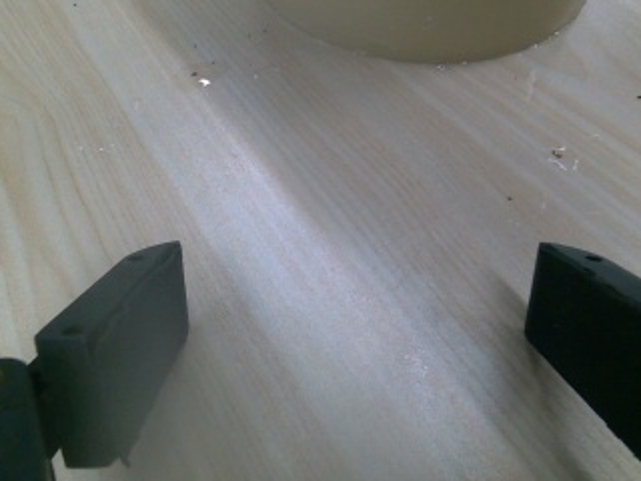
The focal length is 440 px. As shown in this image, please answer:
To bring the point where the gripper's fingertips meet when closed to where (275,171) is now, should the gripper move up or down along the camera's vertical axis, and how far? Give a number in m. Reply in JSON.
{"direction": "up", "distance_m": 0.026}

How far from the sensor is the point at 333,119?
0.135 m

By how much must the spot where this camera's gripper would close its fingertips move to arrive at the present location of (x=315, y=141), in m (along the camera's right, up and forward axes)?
(-0.010, 0.036, 0.019)

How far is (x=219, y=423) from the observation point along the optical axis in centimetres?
9.4

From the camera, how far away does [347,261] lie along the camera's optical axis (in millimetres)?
112

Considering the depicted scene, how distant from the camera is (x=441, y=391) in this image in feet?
0.317

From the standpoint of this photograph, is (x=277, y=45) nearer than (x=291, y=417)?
No

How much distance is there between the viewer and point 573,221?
118mm

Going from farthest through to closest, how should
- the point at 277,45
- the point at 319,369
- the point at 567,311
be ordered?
1. the point at 277,45
2. the point at 319,369
3. the point at 567,311

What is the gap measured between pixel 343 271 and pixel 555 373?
0.054m

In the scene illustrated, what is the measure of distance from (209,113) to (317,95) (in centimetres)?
3.5

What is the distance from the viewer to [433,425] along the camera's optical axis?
93 millimetres

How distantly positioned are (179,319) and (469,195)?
0.083m

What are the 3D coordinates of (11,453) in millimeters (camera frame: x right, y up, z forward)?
(-32, -22, 45)

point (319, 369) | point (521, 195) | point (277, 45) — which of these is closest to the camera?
point (319, 369)

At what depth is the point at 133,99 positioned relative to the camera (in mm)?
140

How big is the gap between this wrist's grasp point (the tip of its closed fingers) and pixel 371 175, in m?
0.029

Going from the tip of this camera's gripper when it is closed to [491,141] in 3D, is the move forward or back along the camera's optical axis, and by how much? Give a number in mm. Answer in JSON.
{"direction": "forward", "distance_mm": 18}

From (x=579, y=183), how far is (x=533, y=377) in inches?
2.35

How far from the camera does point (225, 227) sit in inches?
4.60

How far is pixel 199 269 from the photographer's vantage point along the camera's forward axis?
0.111m

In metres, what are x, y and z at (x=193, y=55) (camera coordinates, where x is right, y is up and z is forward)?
(-0.044, 0.064, 0.150)

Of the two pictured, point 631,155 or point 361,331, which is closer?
point 361,331

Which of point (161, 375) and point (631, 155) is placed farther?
point (631, 155)

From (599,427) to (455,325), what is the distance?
0.036m

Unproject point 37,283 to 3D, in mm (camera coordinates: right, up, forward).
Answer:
(-72, -11, 109)

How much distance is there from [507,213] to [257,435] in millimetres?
85
